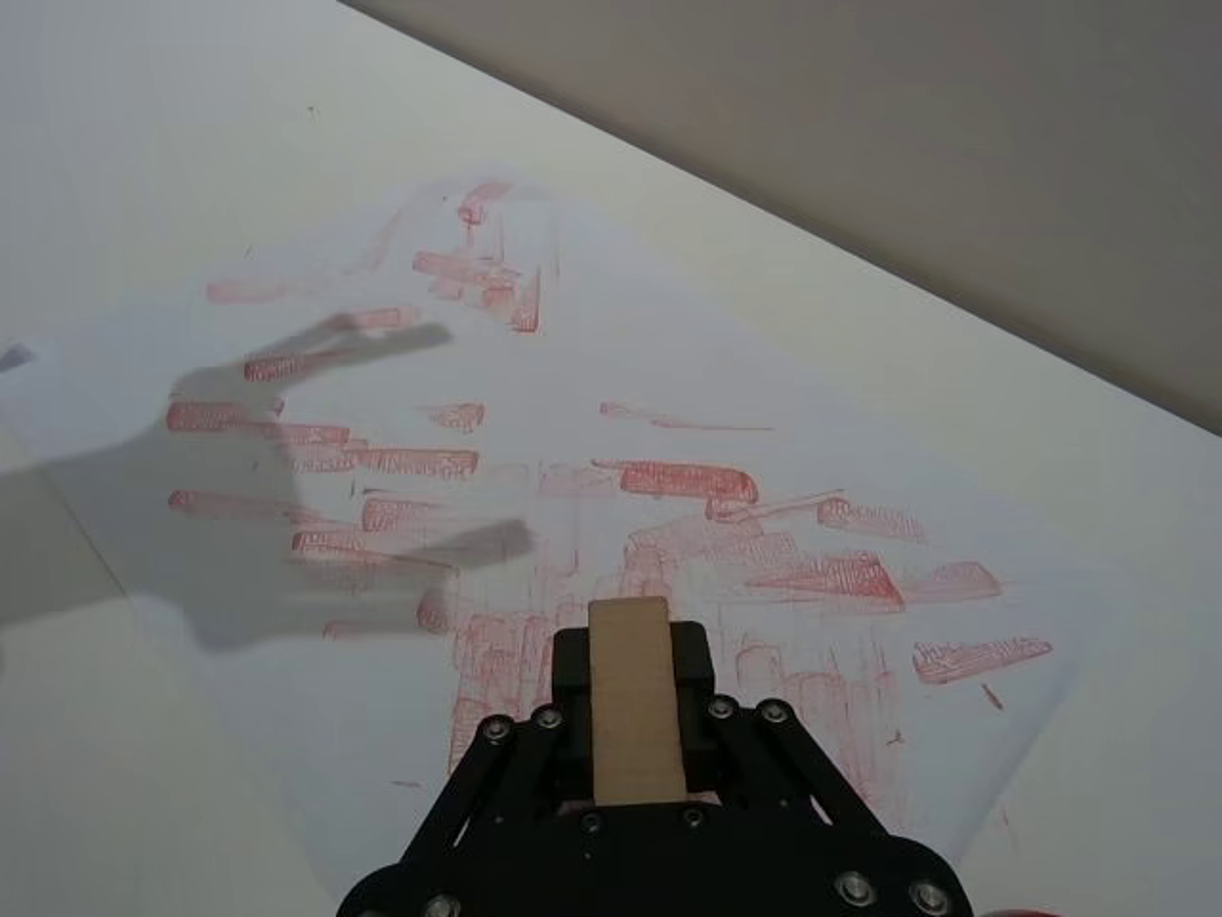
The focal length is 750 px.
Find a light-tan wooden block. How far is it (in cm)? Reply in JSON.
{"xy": [631, 696], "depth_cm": 14.7}
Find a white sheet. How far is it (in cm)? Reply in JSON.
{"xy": [363, 384], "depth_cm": 24.3}
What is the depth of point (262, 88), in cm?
35.5
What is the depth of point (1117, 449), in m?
0.26
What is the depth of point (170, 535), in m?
0.20
